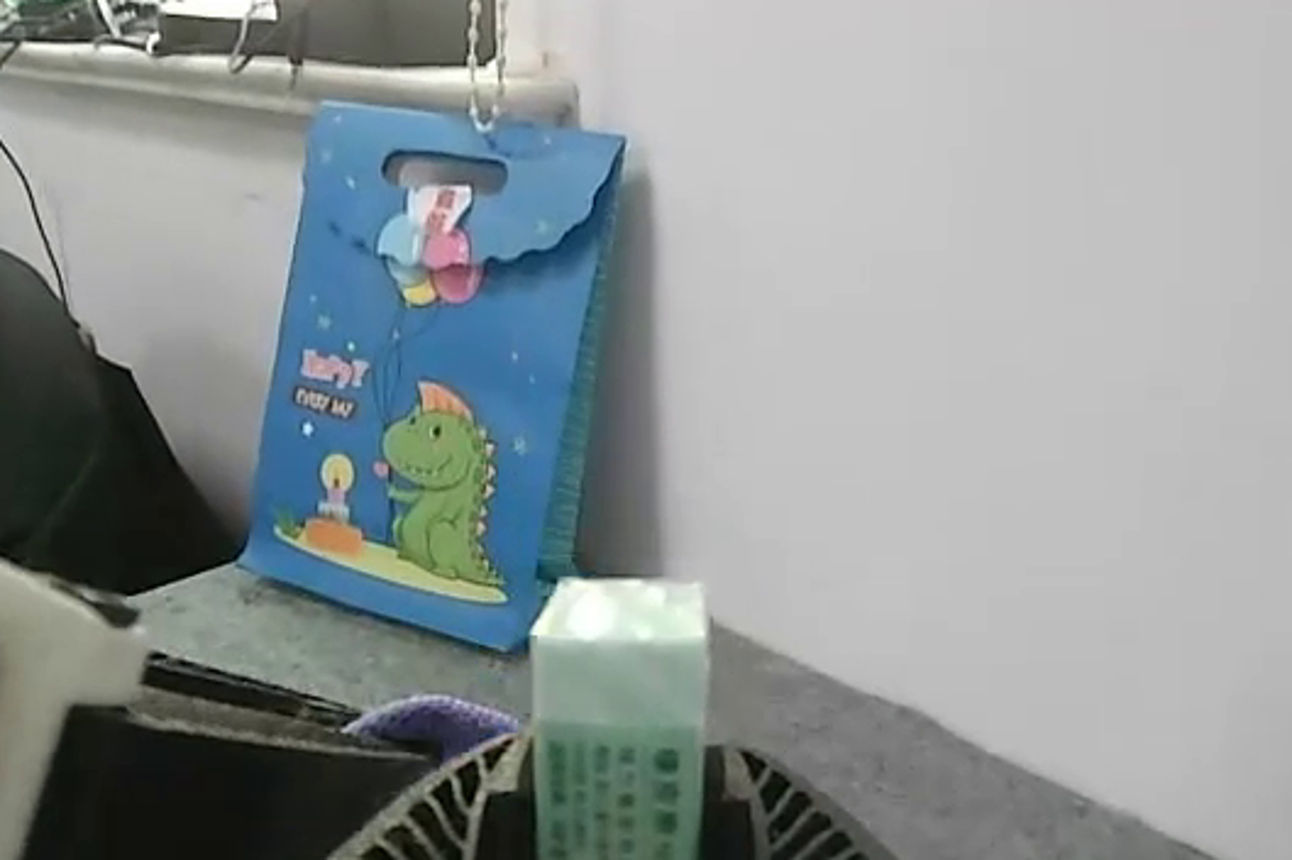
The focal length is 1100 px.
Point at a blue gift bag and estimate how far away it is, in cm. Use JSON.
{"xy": [443, 377], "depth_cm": 57.1}
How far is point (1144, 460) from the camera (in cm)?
42.7
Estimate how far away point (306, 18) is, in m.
0.684
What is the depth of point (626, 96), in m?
0.548
